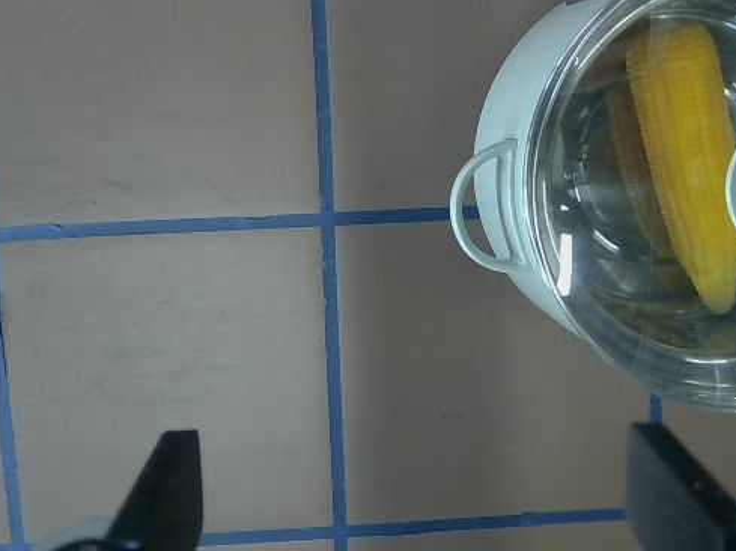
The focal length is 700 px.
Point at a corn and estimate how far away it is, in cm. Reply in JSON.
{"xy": [672, 60], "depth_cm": 39.9}
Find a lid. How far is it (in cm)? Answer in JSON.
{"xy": [708, 45], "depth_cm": 40.0}
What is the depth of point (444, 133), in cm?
49.3
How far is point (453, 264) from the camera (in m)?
0.50
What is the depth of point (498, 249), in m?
0.42
